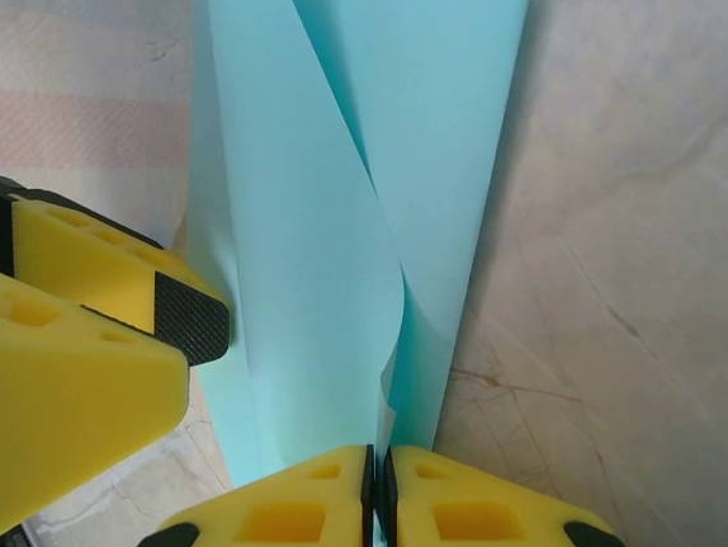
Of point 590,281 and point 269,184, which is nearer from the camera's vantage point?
point 590,281

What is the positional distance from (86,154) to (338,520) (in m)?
0.18

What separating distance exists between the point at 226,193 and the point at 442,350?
72 mm

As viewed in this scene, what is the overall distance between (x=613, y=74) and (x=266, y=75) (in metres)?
0.07

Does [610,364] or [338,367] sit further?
[338,367]

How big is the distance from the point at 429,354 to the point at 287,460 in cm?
5.6

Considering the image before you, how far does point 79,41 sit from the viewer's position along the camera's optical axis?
17.8 cm

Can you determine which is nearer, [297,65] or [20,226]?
[297,65]

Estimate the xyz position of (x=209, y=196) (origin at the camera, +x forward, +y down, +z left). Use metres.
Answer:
(0.133, -0.021, 0.041)

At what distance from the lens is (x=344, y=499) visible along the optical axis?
0.07 metres

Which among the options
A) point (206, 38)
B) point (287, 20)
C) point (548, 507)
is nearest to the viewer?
point (548, 507)

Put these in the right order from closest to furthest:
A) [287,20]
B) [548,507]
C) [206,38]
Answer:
1. [548,507]
2. [287,20]
3. [206,38]

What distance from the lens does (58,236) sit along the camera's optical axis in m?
0.13

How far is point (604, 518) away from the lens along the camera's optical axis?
0.07 m

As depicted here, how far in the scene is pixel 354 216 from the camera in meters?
0.10

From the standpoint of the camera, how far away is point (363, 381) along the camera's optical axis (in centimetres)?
10.1

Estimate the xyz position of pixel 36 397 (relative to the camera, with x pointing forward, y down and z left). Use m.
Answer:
(0.076, 0.019, 0.050)

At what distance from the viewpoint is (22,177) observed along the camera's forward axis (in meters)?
0.26

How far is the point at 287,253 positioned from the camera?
0.358 feet

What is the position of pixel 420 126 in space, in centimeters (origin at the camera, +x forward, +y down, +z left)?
(8.3, -2.4, -0.9)

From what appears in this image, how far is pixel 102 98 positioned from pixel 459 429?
162 mm

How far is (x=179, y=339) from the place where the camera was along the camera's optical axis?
13.2 centimetres

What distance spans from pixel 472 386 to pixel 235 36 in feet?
0.29
